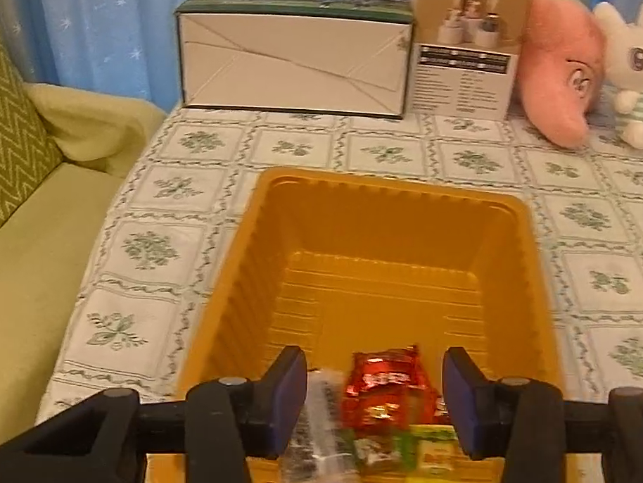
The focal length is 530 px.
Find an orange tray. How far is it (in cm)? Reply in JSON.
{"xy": [338, 266], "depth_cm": 43.2}
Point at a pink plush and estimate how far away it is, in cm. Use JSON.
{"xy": [560, 76], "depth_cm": 61.4}
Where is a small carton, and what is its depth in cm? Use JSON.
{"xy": [470, 9], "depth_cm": 56.5}
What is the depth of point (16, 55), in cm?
106.9
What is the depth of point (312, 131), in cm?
58.9
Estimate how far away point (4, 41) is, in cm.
103.7
